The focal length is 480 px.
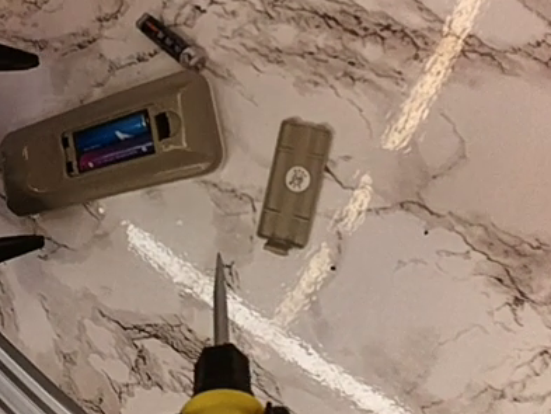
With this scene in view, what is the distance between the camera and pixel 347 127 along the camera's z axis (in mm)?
214

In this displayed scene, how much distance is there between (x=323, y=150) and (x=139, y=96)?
88 millimetres

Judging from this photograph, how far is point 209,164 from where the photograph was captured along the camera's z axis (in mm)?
216

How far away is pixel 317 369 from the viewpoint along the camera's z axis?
0.225 meters

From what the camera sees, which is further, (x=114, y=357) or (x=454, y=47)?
(x=114, y=357)

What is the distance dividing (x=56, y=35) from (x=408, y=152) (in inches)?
7.95

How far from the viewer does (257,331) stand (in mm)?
231

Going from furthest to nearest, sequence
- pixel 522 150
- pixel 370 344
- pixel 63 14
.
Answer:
1. pixel 63 14
2. pixel 370 344
3. pixel 522 150

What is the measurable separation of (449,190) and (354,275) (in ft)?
0.188

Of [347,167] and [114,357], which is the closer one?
[347,167]

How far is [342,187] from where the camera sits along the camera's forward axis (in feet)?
0.710

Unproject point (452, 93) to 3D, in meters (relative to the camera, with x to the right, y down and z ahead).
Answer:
(0.079, -0.049, 0.202)

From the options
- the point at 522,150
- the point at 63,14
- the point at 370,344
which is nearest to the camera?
the point at 522,150

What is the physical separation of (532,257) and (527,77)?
0.259 feet

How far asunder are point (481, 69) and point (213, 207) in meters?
0.141

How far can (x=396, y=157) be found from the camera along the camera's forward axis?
0.689ft

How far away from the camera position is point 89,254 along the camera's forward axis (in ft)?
0.821

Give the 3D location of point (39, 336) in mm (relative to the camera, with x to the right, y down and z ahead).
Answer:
(-141, 80, 263)

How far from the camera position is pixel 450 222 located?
0.678 feet

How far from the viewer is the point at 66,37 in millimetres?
245

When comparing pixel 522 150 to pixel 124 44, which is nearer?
pixel 522 150

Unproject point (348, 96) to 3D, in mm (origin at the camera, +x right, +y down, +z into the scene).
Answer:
(33, -49, 213)

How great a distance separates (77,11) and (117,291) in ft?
0.521
